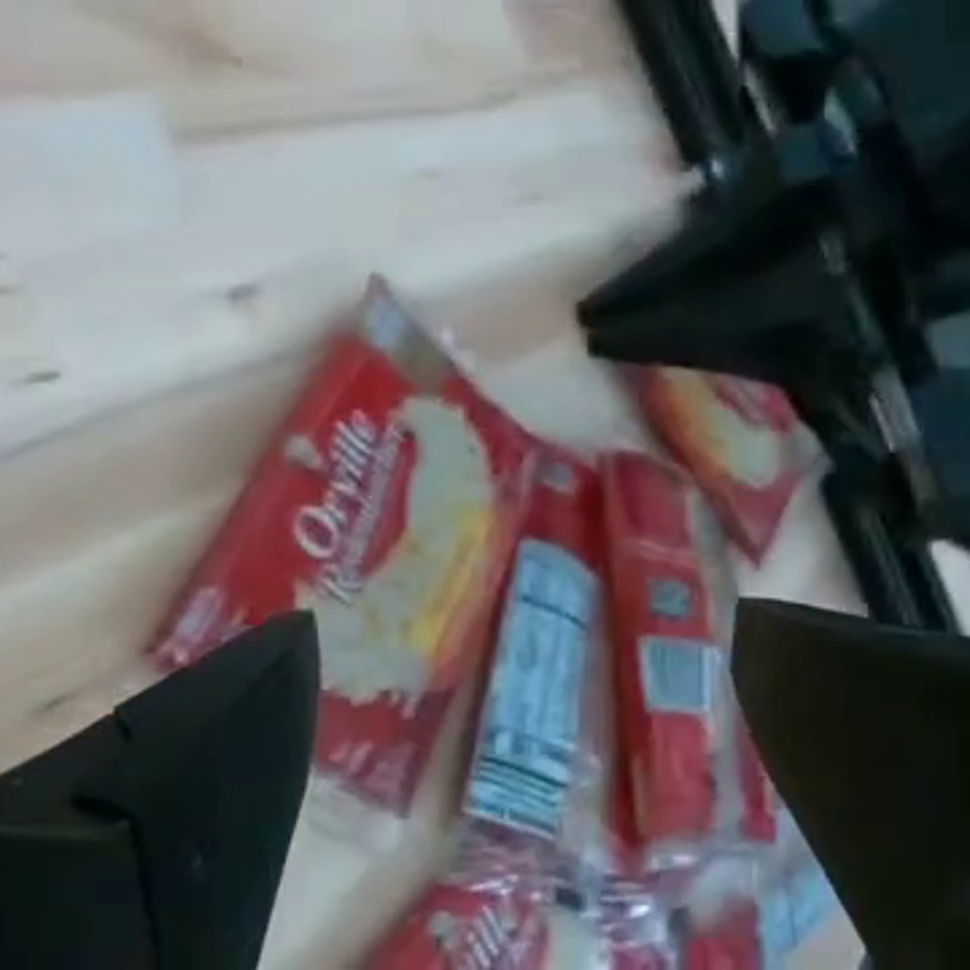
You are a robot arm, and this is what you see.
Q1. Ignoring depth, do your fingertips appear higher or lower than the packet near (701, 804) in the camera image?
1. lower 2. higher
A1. 2. higher

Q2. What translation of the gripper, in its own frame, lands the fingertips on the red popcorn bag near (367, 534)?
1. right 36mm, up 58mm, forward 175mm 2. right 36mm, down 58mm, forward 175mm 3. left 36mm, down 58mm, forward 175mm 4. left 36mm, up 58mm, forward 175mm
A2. 3. left 36mm, down 58mm, forward 175mm

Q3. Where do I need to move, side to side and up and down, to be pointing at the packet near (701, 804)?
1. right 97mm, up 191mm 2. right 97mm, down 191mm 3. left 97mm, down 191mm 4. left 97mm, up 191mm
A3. 2. right 97mm, down 191mm

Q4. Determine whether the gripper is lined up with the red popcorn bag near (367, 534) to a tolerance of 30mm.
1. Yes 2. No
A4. 2. No

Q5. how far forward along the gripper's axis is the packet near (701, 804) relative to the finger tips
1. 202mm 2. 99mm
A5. 1. 202mm

